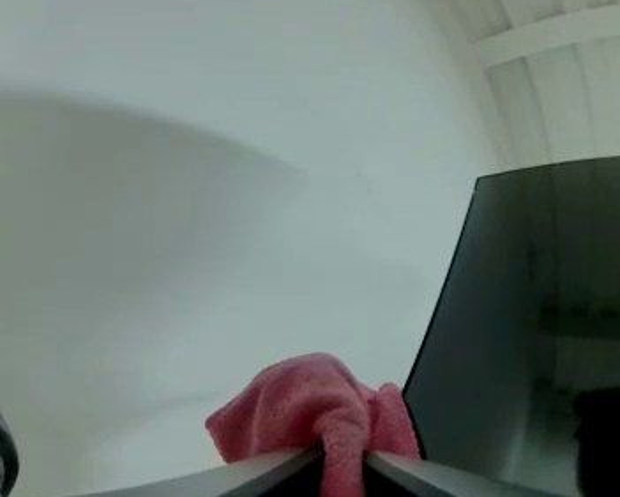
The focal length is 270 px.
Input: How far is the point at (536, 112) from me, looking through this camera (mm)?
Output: Approx. 964 millimetres
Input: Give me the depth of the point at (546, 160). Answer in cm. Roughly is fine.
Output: Approx. 105 centimetres
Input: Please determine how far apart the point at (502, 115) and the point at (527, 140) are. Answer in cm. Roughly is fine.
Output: Approx. 21 centimetres
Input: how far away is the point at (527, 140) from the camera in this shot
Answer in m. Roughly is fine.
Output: Approx. 1.06 metres
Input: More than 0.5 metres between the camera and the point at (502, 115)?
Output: Yes
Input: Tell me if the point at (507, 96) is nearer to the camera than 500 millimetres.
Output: No
